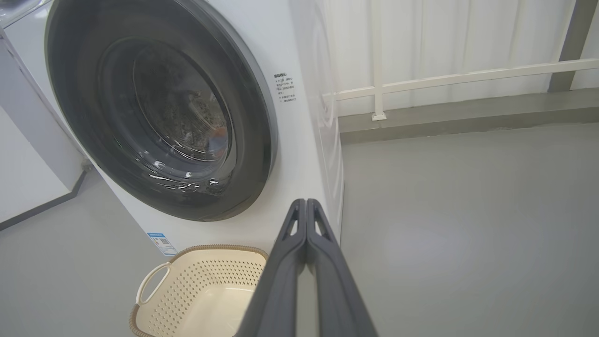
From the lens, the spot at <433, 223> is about 63.7 centimetres away.
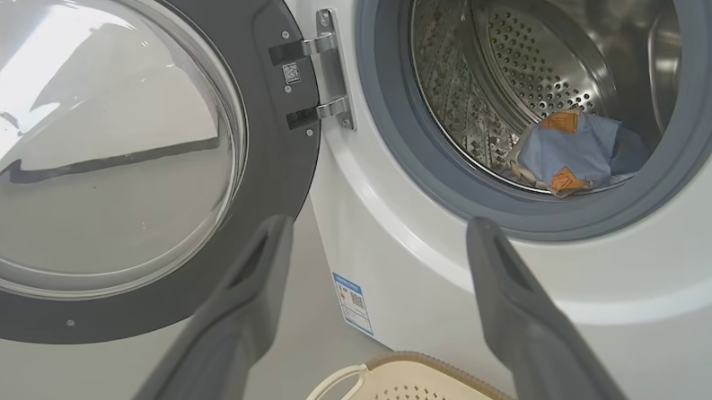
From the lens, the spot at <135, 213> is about 43.5 centimetres away.
